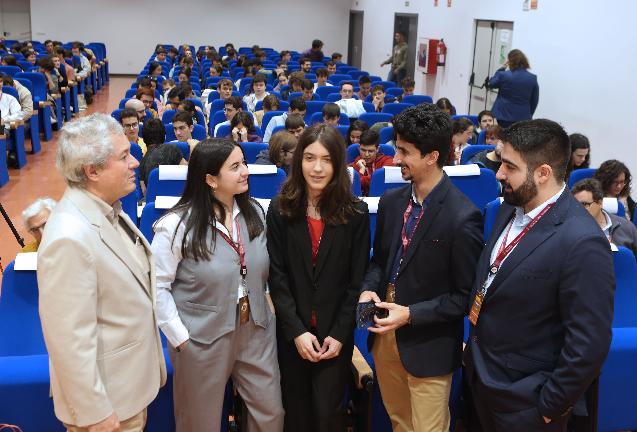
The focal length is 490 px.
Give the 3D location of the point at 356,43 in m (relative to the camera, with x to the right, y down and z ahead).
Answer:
(1.41, -6.36, 18.14)

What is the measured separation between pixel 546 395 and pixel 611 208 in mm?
2132

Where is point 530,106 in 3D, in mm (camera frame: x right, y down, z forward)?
(2946, -1528, 6852)

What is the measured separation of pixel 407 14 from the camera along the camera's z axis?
41.5ft

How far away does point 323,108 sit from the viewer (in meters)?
5.78

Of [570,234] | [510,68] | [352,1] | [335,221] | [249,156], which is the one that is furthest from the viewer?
[352,1]

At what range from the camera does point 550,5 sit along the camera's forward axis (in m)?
6.93

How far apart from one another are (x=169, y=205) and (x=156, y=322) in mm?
1045

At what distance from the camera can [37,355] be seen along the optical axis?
1.80 metres

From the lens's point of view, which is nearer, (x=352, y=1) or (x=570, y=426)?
(x=570, y=426)

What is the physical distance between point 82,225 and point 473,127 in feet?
14.4

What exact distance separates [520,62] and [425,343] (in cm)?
611

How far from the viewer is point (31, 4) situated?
17062 mm

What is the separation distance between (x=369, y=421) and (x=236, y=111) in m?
4.59

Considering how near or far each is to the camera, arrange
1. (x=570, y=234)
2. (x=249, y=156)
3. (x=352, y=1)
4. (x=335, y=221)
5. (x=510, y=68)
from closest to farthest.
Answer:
(x=570, y=234) < (x=335, y=221) < (x=249, y=156) < (x=510, y=68) < (x=352, y=1)

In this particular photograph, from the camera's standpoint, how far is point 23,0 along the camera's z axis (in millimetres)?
17344

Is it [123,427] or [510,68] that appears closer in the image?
[123,427]

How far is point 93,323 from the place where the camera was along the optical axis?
4.33 feet

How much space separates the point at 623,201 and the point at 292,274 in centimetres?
295

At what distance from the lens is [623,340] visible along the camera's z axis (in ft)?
6.24

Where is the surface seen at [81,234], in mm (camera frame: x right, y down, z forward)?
(-629, 49, 1309)

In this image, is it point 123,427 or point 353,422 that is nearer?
point 123,427

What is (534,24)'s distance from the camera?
736 cm
